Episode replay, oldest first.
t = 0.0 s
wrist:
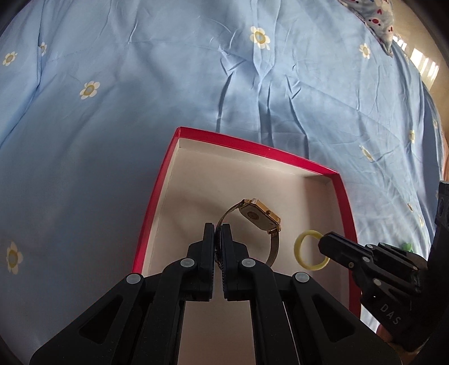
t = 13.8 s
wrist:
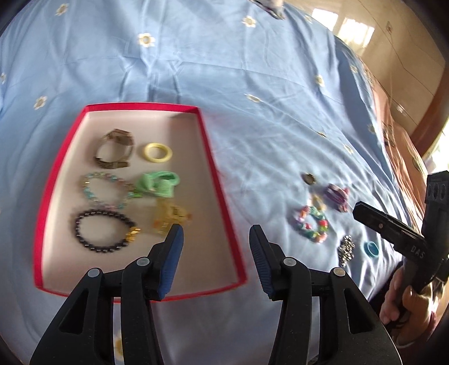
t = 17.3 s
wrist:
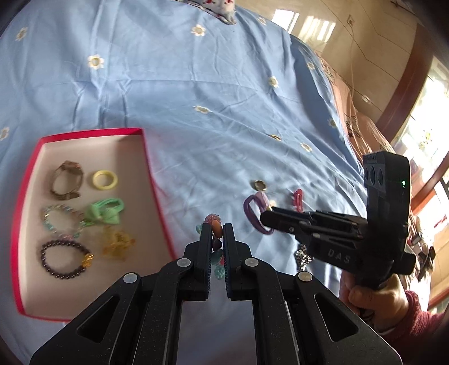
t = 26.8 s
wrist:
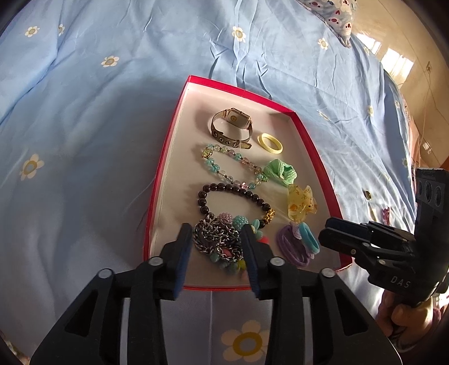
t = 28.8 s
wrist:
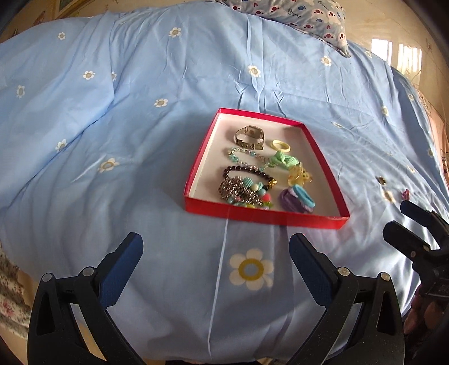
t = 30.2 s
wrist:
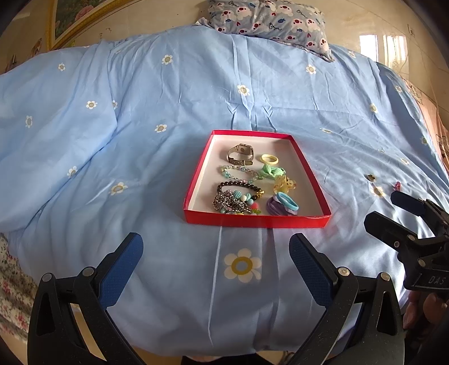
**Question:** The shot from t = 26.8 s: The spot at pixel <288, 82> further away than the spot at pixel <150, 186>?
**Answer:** Yes.

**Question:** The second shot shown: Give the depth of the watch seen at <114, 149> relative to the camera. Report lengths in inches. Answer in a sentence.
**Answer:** In camera coordinates, the watch seen at <114, 149> has a depth of 8.3 inches.

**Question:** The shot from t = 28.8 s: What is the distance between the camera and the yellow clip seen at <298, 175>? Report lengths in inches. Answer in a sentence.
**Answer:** Along the camera's viewing axis, the yellow clip seen at <298, 175> is 9.3 inches out.

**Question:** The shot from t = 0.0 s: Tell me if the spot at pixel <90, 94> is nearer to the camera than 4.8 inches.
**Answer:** No.

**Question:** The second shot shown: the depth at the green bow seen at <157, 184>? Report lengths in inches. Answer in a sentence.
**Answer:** Seen from the camera, the green bow seen at <157, 184> lies at a depth of 7.4 inches.

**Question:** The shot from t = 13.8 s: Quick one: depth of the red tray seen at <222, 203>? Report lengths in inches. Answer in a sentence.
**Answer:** From the lens, the red tray seen at <222, 203> is about 7.7 inches away.

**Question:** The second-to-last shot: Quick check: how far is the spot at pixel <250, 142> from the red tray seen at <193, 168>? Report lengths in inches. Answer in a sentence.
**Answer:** The distance of the spot at pixel <250, 142> from the red tray seen at <193, 168> is about 6.2 inches.

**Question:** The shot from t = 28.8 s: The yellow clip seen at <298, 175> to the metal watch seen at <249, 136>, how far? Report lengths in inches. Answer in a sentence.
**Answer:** Measured in 3D, the distance from the yellow clip seen at <298, 175> to the metal watch seen at <249, 136> is 6.0 inches.

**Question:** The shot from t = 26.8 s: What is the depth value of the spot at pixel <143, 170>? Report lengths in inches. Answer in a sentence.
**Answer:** The range from the camera to the spot at pixel <143, 170> is 6.5 inches.

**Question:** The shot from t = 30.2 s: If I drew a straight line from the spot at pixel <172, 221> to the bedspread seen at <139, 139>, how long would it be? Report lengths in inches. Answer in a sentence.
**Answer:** A straight line from the spot at pixel <172, 221> to the bedspread seen at <139, 139> would be 16.2 inches long.

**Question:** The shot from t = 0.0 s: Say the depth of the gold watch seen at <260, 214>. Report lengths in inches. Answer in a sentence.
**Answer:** The range from the camera to the gold watch seen at <260, 214> is 5.3 inches.

